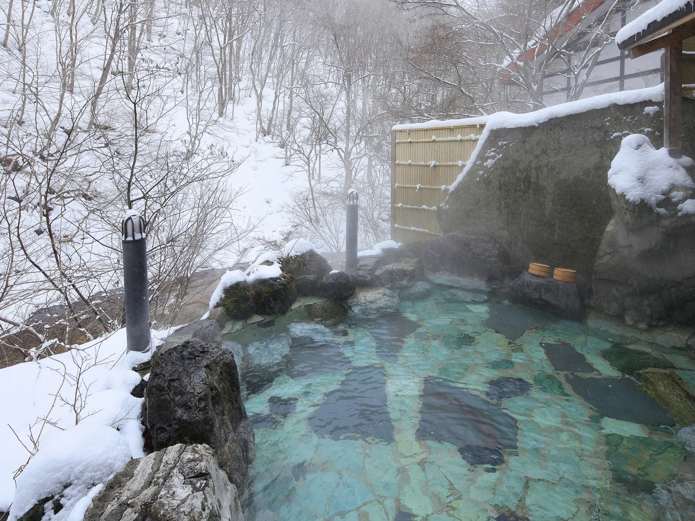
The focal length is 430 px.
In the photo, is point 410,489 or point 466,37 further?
point 466,37

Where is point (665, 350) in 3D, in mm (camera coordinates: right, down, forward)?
(3523, 996, 4754)

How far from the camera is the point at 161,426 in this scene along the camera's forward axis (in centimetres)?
248

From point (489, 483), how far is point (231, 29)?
17052 millimetres

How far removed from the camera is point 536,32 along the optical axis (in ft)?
33.1

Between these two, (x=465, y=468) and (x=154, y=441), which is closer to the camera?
(x=154, y=441)

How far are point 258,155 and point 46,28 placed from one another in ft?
25.3

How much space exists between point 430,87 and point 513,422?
11.9 m

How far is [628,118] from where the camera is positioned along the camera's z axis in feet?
18.1

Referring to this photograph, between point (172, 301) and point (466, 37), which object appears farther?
point (466, 37)

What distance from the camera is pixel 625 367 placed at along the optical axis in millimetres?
4426

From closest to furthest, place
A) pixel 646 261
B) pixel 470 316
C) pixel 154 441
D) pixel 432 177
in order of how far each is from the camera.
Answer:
1. pixel 154 441
2. pixel 646 261
3. pixel 470 316
4. pixel 432 177

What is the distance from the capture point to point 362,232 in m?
13.8

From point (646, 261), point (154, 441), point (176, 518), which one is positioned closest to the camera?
point (176, 518)

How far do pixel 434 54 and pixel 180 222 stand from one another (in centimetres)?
775

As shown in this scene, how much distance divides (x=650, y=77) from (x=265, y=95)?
14044 millimetres

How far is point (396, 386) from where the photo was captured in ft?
13.7

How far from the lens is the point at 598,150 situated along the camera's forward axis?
19.0ft

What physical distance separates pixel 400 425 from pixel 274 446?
1034 millimetres

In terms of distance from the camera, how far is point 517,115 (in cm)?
681

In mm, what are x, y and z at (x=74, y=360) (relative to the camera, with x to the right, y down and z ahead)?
(-1562, 571, 2455)

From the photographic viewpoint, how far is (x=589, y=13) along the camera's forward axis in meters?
10.6

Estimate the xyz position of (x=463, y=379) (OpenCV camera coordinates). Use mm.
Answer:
(1163, 1188, 4289)
